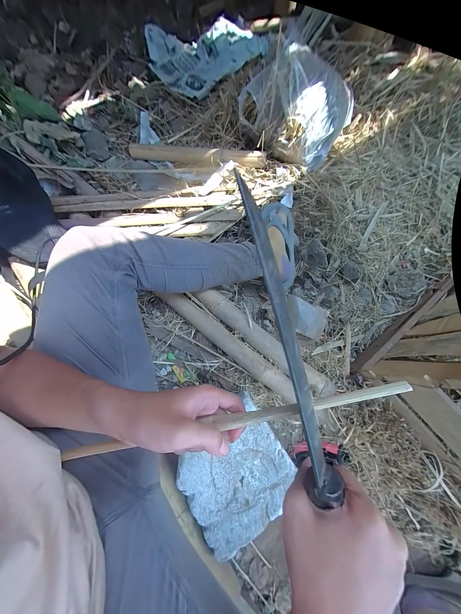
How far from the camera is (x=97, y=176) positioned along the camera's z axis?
24.00 inches

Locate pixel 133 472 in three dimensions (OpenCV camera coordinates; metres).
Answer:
(-0.138, 0.235, 0.290)

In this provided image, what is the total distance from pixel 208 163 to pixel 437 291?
740 mm

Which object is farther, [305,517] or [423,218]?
[423,218]

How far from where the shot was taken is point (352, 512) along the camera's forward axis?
0.549 feet

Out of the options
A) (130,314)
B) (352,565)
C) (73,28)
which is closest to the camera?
(352,565)

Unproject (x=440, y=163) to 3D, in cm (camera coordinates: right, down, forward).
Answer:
(64.6, -44.3, 62.8)

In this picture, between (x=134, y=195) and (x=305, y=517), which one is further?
(x=134, y=195)

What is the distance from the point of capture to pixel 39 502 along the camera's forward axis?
19.7 centimetres

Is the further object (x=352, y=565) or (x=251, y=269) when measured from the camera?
(x=251, y=269)

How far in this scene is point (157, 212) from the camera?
1.907 feet

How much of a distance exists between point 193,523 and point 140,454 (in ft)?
0.605

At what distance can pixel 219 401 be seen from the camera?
22.3 cm

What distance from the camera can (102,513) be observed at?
0.246 m

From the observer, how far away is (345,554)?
5.97 inches

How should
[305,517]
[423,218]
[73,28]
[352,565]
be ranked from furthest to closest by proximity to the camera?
[73,28]
[423,218]
[305,517]
[352,565]

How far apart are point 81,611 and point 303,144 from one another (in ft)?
2.959

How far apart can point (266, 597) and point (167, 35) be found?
5.623 ft

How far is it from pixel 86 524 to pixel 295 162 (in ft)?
2.907

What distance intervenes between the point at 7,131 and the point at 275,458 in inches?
42.36

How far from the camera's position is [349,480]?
186 millimetres

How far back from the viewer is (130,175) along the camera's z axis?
2.064ft

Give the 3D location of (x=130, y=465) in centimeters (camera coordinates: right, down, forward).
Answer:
(-14.3, 22.7, 29.2)
